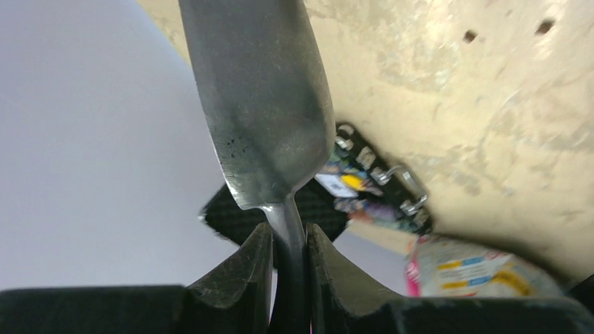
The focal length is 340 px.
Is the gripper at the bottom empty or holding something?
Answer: Holding something
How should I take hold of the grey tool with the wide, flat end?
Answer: Firmly, by its narrow handle
Please report the left/right offset of the point near [261, 100] from the gripper.
Answer: left 0.7 cm
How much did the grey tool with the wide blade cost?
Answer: Can't tell from the photo
